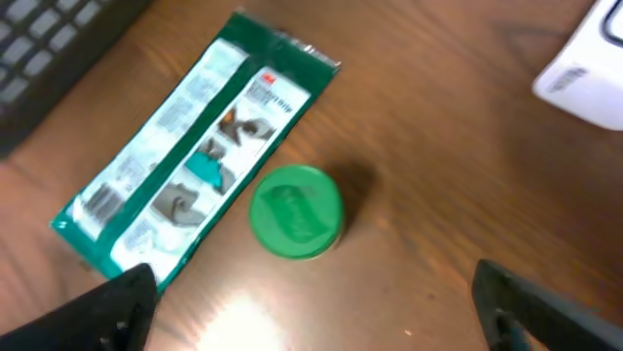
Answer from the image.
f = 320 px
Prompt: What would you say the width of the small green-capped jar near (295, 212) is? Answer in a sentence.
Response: To fit around the small green-capped jar near (295, 212), the fingers should spread 6.7cm.

